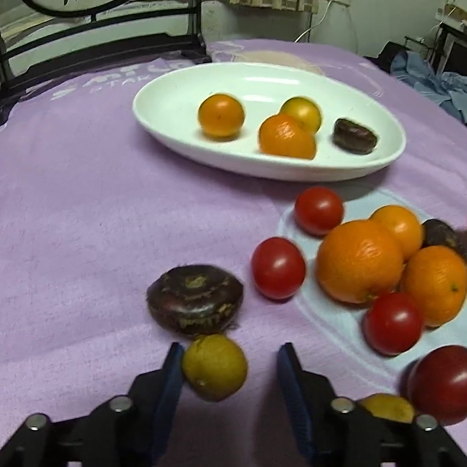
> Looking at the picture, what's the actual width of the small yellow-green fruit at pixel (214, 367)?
25 mm
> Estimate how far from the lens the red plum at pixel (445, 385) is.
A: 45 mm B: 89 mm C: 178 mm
B
